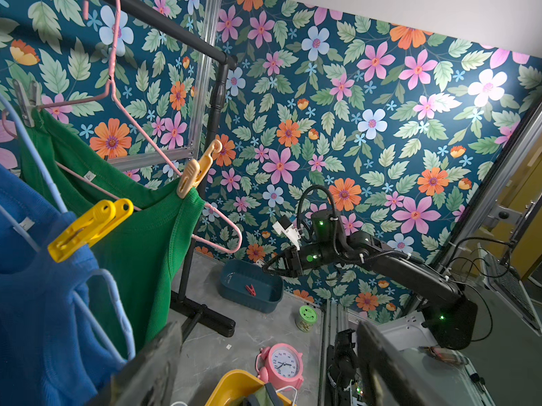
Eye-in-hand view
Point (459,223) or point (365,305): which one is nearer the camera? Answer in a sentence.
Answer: Comparing how far point (459,223) and point (365,305) are from the camera, the nearer is point (459,223).
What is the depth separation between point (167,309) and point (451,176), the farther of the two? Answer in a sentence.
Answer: Subtracting the depth of point (167,309) from that of point (451,176) gives 426mm.
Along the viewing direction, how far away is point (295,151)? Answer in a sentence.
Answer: From the look of it, point (295,151) is 867mm from the camera.
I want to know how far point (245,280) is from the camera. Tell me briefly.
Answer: Measured from the camera, point (245,280) is 967mm away.
